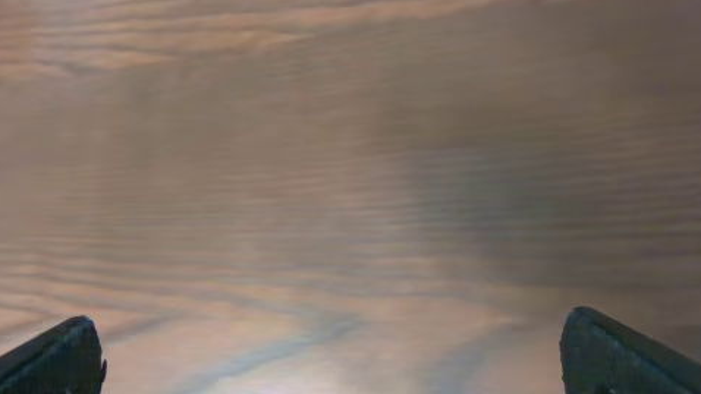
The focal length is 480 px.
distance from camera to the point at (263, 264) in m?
0.267 m
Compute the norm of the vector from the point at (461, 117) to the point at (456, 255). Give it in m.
0.077 m
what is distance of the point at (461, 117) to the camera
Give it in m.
0.266 m
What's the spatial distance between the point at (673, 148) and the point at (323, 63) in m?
0.193 m
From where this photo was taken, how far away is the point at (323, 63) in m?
0.298 m
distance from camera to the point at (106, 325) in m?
0.278 m
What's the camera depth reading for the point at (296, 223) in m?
0.270 m
